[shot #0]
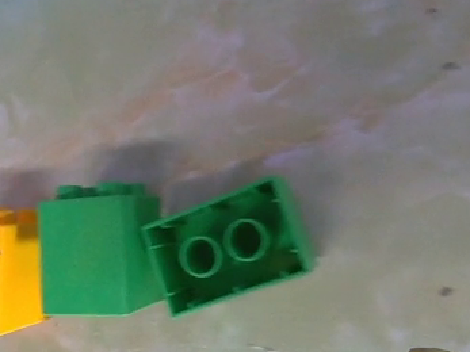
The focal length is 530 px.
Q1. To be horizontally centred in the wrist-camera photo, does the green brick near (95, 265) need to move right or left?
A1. right

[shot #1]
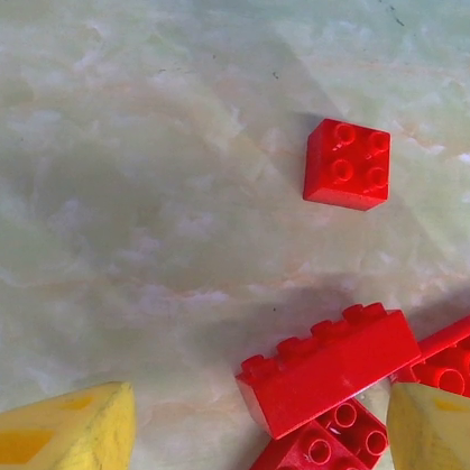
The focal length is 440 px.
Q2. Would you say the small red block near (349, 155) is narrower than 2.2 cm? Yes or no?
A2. no

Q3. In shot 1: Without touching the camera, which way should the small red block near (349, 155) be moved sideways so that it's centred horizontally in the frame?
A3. left

